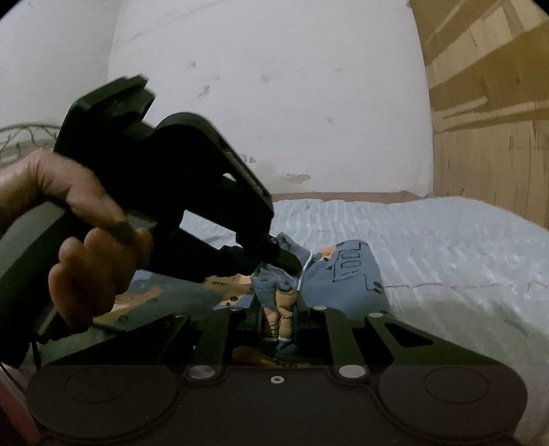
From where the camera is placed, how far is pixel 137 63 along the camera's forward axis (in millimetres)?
1430

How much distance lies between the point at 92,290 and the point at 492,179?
3.518 feet

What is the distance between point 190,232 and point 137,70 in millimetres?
1849

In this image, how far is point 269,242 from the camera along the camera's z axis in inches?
7.29

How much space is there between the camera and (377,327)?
0.078 m

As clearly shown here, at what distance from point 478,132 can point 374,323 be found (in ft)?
3.598

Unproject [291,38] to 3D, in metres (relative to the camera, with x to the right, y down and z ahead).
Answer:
(0.079, -1.213, 1.226)

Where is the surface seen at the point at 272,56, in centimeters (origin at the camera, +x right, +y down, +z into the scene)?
(-3.4, -109.8, 128.4)

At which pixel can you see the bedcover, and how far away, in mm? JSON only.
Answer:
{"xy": [446, 247], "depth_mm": 300}

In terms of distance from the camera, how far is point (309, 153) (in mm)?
1425

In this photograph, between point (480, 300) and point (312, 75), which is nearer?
point (480, 300)

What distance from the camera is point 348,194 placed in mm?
1327

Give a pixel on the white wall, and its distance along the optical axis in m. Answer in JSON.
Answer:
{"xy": [274, 102], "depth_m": 1.374}

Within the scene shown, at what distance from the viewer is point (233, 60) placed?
133.1 centimetres

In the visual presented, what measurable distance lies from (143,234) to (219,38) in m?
1.791

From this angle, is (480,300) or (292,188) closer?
(480,300)

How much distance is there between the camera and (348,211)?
1.675ft

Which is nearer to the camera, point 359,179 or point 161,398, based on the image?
point 161,398

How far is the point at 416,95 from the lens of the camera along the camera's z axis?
1.184m
